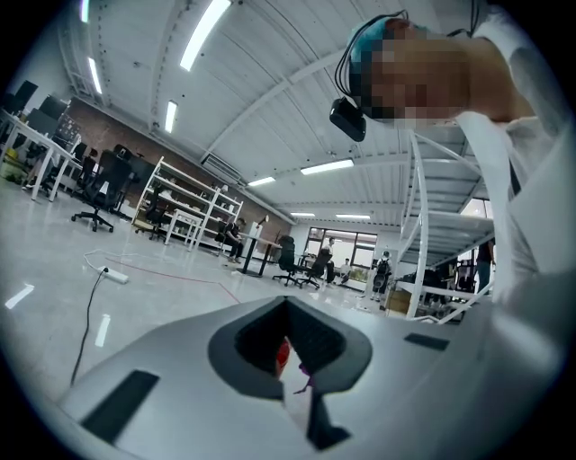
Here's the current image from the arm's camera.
Depth estimate for pixel (213, 190), please. In m, please. Round it. Tell me briefly.
=> 3.8 m or so.
What depth does the camera see pixel (283, 246) at (m)? Round it. Tell me briefly.
=> I'd estimate 2.9 m.
depth of pixel (273, 257)
In m, please. Round it. Tell me briefly.
=> About 5.8 m.
How far is it from pixel (213, 190) over to pixel (388, 128) (m)? Round it. Tell me briefly.
=> They're about 4.5 m apart.
